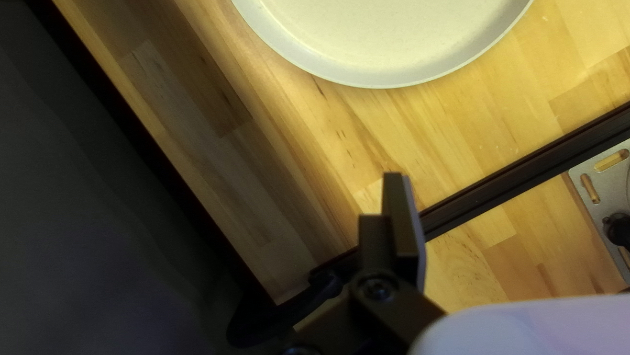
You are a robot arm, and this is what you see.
Query: Work out how far point column 336, row 218 is from point column 440, row 187. Report lengths in cm. Roughly is fine. Format: JSON
Result: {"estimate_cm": 9}
Query: What distance is point column 542, row 51 from the camera at in cm? Roughly is fine. Format: JSON
Result: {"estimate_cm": 38}
Query: how far point column 215, row 102 from point column 542, row 51
Report lengths in cm. Roughly is fine. Format: JSON
Result: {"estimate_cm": 26}
Query: camera to point column 215, row 102 distance pls
Report lengths in cm. Roughly is fine. Format: JSON
Result: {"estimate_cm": 43}
Query: What's the distance from my viewpoint to point column 420, row 211 in cm? Roughly is fine. Format: JSON
Result: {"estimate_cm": 44}
Query: which is deeper point column 327, row 281 or point column 77, row 334
Format: JSON
Result: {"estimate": "point column 327, row 281"}
Query: Please report the distance between the lens and point column 440, row 187. Report lengths in cm. Roughly is fine. Format: JSON
Result: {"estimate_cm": 43}
Query: Need depth of point column 336, row 218 from the camera. Report lengths in cm. Roughly is fine. Format: JSON
Result: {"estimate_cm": 45}
